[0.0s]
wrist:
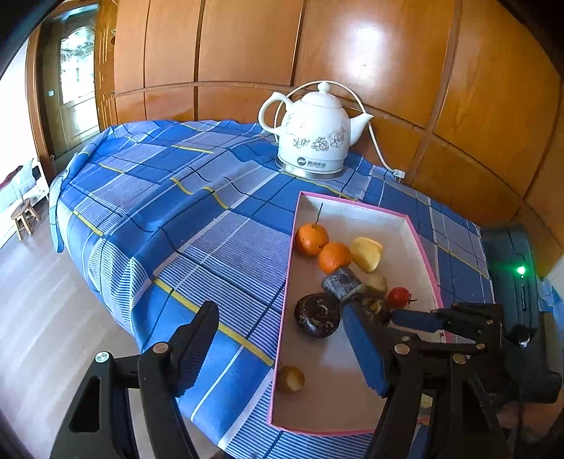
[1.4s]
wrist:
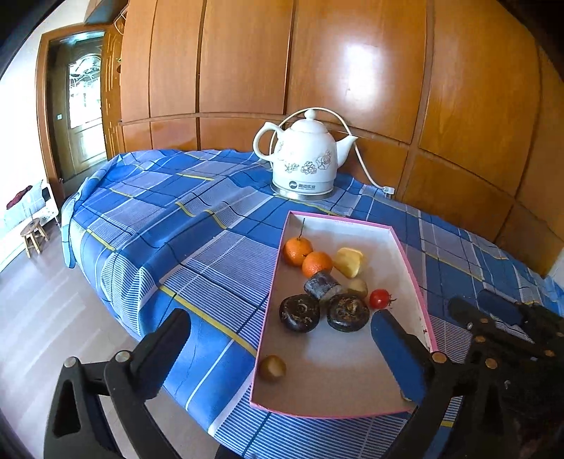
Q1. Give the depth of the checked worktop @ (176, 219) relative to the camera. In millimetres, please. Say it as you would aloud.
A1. Three hundred seventy millimetres.

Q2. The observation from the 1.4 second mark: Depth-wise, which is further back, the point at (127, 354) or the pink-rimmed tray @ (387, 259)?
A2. The pink-rimmed tray @ (387, 259).

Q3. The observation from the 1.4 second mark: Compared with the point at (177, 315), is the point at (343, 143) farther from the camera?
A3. Yes.

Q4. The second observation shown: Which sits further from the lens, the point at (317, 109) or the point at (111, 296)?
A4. The point at (317, 109).

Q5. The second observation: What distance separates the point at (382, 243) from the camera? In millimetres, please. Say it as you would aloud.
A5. Three hundred fifty-six millimetres.

